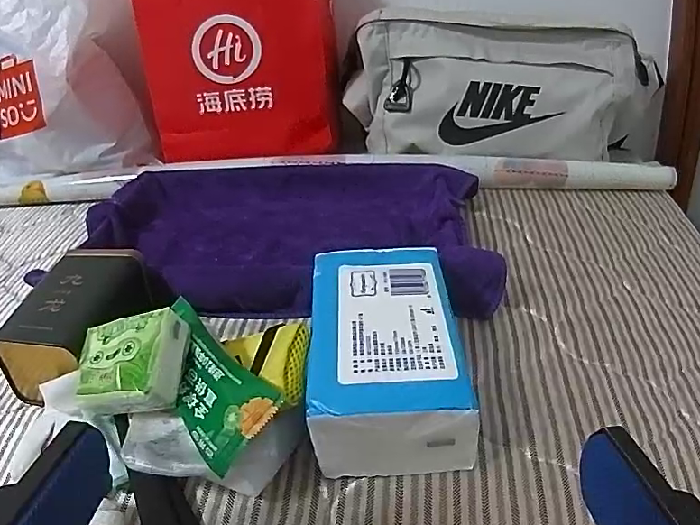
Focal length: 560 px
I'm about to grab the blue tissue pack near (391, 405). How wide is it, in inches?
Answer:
3.4in
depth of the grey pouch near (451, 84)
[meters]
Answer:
0.582m
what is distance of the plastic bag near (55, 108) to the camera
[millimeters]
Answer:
586mm
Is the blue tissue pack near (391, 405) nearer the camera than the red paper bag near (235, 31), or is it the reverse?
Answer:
The blue tissue pack
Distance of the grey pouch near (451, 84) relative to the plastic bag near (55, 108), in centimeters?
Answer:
46.6cm
